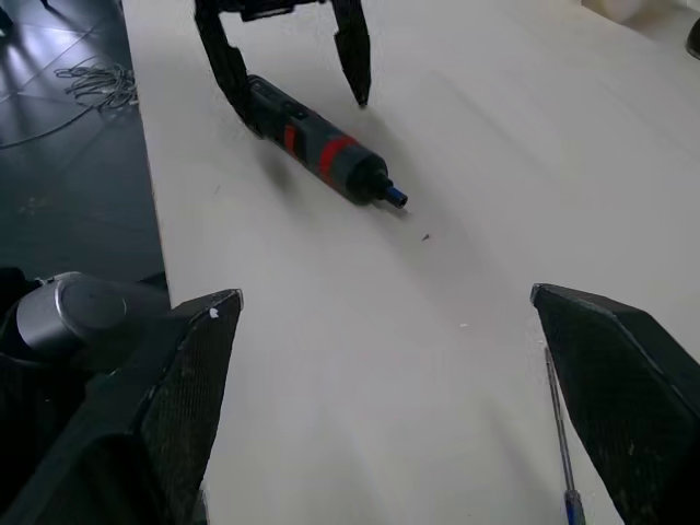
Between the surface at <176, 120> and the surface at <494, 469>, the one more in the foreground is the surface at <494, 469>.
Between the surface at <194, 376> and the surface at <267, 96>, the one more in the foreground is the surface at <194, 376>.
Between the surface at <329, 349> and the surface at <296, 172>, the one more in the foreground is the surface at <329, 349>.
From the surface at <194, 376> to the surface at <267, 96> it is 28.2 centimeters.
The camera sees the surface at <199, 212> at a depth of 29.9 centimeters.
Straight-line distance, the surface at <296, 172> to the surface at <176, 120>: 12.2 centimeters.
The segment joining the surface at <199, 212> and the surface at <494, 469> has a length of 23.8 centimeters.
